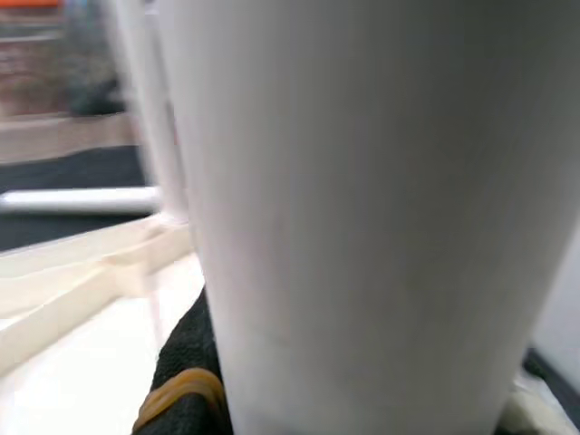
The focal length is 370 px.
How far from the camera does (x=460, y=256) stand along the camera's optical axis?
0.151ft

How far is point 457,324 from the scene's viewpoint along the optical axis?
51 mm

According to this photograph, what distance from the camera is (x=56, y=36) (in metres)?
0.865

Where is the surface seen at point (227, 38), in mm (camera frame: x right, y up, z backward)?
(-7, 19, -40)

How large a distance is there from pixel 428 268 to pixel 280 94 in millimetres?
28

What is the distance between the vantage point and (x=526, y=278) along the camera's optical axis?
5.1 centimetres

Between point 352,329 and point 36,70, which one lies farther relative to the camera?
point 36,70

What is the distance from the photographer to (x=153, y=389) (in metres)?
0.064

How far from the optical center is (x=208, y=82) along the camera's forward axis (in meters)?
0.044

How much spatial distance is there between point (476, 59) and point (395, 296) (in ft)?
0.096

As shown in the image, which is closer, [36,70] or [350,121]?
[350,121]

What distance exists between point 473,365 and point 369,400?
0.017 m

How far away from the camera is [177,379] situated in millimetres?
64

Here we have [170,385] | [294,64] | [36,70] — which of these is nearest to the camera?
[294,64]

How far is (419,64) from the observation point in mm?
37

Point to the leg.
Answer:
(362, 207)

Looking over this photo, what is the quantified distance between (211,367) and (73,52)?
1043 mm

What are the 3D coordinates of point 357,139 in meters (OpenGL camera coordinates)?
(0.007, 0.008, -0.041)
